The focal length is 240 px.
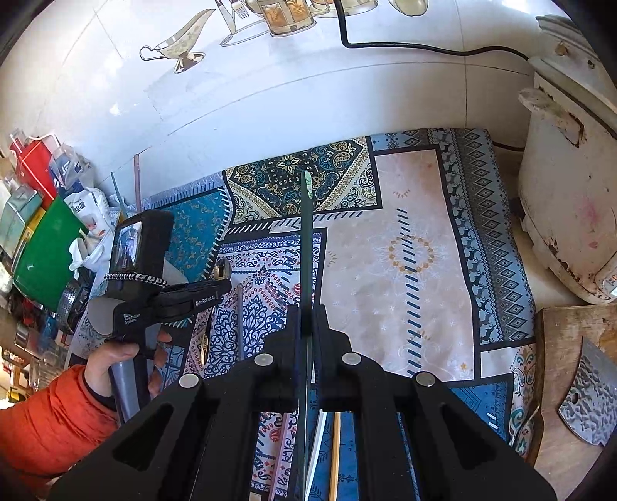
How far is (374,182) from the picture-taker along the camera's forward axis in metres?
0.311

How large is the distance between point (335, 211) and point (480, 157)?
220 mm

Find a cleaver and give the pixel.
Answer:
(590, 405)

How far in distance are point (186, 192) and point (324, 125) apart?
0.938 feet

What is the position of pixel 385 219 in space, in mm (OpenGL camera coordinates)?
(107, 45, -290)

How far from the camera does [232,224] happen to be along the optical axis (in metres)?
0.386

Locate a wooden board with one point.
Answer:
[555,347]

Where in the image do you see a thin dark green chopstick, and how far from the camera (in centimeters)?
[307, 239], 12.7 centimeters

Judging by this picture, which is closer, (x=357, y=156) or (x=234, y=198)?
(x=357, y=156)

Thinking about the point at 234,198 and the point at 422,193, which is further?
the point at 234,198

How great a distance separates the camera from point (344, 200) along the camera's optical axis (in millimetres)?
329

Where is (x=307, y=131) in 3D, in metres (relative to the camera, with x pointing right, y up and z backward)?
(0.009, 0.173, -0.300)

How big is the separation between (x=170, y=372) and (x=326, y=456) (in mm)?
229

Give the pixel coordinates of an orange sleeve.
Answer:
(50,416)

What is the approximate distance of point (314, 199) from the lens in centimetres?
34.7

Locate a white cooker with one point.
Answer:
[571, 193]

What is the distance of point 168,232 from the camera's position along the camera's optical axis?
0.194 m

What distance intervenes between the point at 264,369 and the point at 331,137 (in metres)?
0.313

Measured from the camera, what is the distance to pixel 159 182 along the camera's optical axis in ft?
1.353

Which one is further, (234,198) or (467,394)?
(234,198)

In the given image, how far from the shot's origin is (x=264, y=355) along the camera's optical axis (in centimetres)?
7.8

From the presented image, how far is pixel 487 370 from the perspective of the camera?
5.98 inches
